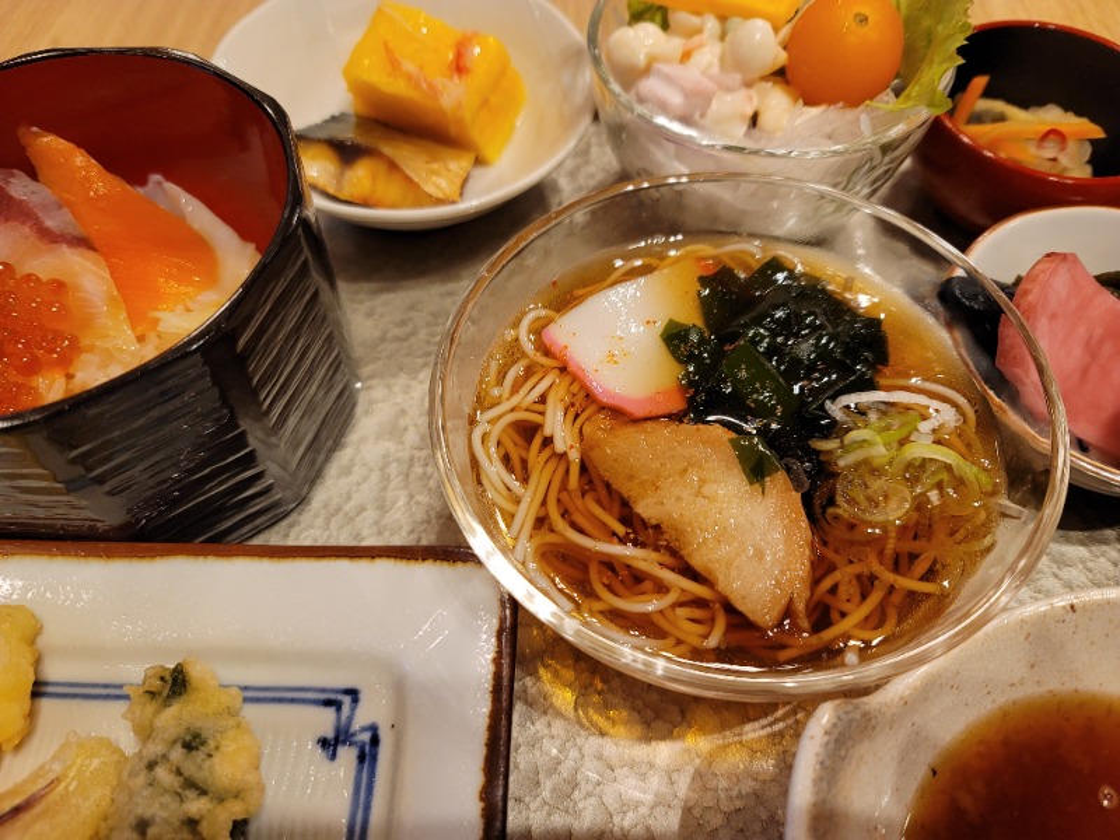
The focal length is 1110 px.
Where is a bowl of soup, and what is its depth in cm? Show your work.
Position in the image: (738, 437)
Edges: (447, 336), (1046, 543)
Size in pixels = √((1046 - 447)² + (543 - 336)²) = 634 px
True size ≈ 14.1 cm
Distance = focal length × true size / size in pixels = 1110 × 14.1 / 634 = 24.7 cm
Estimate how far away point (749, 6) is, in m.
0.32
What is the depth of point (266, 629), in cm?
23.0
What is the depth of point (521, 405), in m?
0.26
